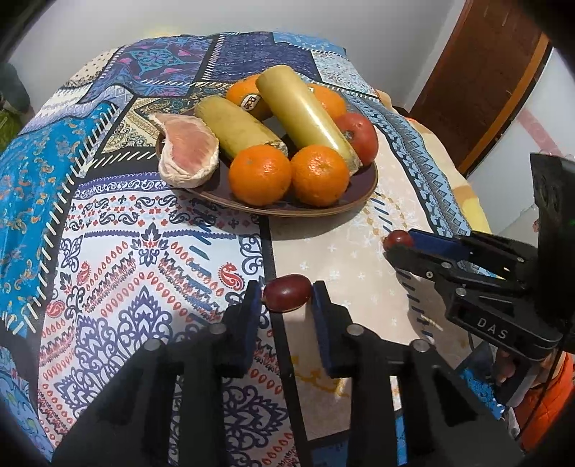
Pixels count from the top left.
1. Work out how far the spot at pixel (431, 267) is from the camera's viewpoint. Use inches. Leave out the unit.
4.8
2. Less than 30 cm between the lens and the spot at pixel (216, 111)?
Yes
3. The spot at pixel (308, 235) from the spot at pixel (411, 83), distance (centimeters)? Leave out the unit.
225.9
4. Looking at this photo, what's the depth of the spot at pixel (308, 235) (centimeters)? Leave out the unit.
15.1
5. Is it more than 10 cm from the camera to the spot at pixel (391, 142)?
Yes
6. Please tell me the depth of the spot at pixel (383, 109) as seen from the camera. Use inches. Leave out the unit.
12.4
